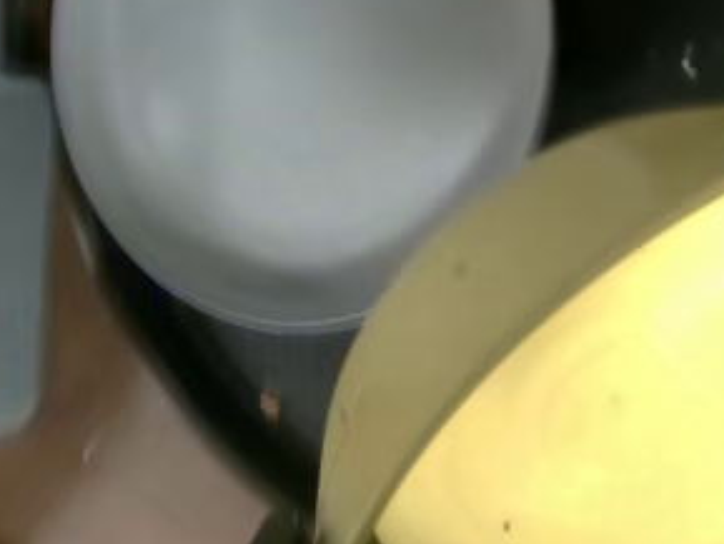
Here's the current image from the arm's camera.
real distance pixel (284, 322) to pixel (134, 191) (mm): 80
depth of pixel (284, 322) (mm): 288
pixel (108, 472) camera range (mm): 367
viewer distance to pixel (134, 191) (mm): 308
